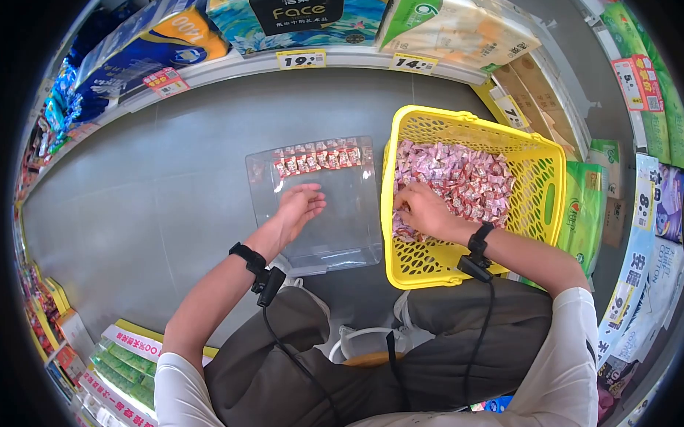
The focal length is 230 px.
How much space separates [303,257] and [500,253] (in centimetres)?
48.1

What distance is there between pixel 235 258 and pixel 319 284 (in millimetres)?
352

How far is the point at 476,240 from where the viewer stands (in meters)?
0.321

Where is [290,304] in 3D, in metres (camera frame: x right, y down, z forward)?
(-0.113, 0.194, 0.448)

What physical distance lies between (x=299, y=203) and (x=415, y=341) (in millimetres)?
514

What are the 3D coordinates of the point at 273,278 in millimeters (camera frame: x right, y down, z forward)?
(-115, 107, 353)

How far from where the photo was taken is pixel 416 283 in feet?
1.213

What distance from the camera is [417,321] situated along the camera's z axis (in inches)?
19.69

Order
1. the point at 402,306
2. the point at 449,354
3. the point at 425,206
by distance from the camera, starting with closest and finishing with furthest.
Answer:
1. the point at 449,354
2. the point at 425,206
3. the point at 402,306

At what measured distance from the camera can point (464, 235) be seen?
0.346m

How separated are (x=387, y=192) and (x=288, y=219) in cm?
17.6

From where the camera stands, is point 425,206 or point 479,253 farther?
point 425,206

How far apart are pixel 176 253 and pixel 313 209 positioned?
0.609 meters

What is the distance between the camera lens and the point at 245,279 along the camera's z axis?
30.6 cm

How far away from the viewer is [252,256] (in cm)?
32.0

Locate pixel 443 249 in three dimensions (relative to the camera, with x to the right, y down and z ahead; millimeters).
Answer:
(235, 84, 483)

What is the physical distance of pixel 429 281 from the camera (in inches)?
14.69

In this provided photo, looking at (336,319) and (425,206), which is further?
(336,319)

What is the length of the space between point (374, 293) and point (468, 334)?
36.7cm

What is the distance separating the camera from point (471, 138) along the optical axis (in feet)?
1.688

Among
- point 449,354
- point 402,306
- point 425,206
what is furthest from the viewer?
point 402,306

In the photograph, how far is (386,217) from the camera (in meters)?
0.338
